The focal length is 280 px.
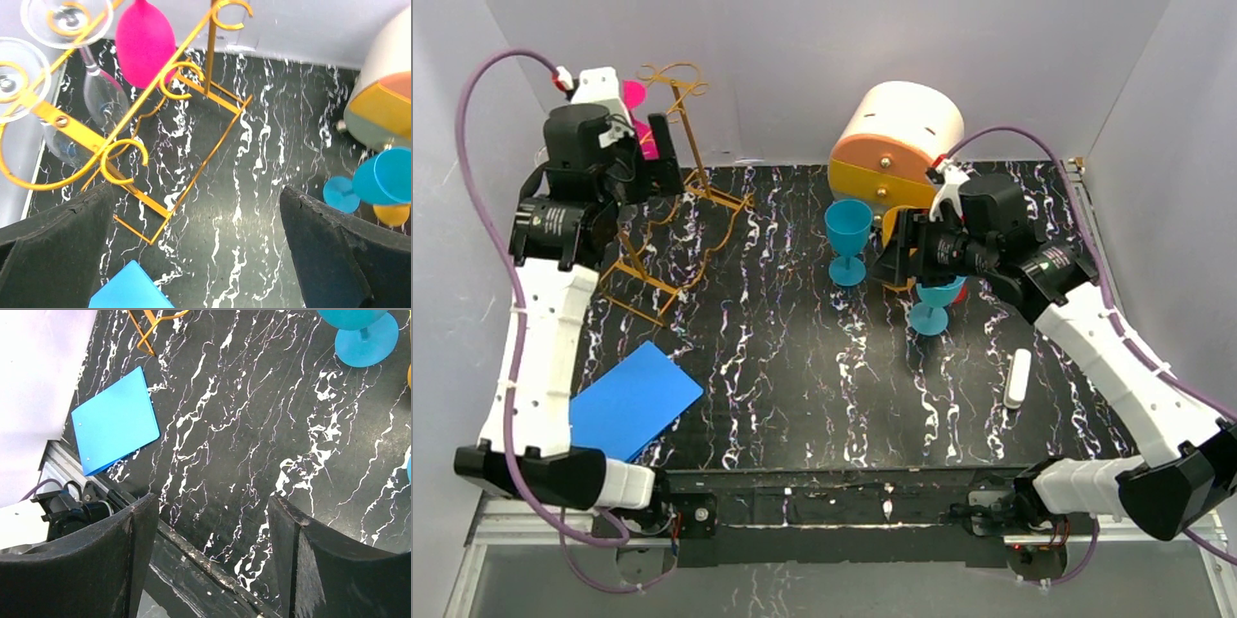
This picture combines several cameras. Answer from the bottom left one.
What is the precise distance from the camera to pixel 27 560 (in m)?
0.062

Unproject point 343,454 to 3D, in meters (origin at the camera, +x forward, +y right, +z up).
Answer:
(0.358, 0.185, 0.013)

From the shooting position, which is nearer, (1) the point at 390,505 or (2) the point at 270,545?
(1) the point at 390,505

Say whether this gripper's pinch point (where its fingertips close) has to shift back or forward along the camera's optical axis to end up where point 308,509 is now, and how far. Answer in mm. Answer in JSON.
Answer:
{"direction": "forward", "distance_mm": 234}

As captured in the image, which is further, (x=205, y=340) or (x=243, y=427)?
(x=205, y=340)

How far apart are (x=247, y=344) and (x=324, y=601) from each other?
443mm

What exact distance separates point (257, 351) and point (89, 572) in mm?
429

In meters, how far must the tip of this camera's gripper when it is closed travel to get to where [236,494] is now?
0.305

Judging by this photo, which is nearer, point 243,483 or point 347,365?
point 347,365

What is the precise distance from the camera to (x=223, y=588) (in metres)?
0.462

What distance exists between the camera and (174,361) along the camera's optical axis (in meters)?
0.532

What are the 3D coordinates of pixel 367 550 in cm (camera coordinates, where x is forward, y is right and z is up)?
(6.9, 4.2, -2.3)

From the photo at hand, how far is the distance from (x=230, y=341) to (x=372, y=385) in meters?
0.236

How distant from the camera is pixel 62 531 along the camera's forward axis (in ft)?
1.646

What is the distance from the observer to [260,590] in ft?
1.384

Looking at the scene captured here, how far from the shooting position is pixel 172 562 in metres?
0.524

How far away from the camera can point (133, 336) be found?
0.599 meters

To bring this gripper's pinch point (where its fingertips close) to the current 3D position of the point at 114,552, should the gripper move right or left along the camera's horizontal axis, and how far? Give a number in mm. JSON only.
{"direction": "left", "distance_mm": 33}

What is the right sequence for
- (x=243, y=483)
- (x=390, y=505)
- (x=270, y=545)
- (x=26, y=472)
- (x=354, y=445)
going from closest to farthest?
(x=390, y=505)
(x=354, y=445)
(x=270, y=545)
(x=243, y=483)
(x=26, y=472)

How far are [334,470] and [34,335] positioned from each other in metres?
0.671

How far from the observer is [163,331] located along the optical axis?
55.0 centimetres

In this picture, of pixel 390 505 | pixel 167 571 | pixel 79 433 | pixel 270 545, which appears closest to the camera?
pixel 390 505

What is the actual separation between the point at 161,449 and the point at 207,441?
108 millimetres

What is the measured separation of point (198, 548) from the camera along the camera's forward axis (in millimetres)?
489

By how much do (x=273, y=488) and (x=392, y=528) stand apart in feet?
0.532

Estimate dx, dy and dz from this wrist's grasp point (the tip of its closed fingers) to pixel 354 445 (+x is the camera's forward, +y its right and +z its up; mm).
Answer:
(202, 193, 44)

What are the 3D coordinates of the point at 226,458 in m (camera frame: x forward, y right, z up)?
(0.462, 0.035, 0.009)
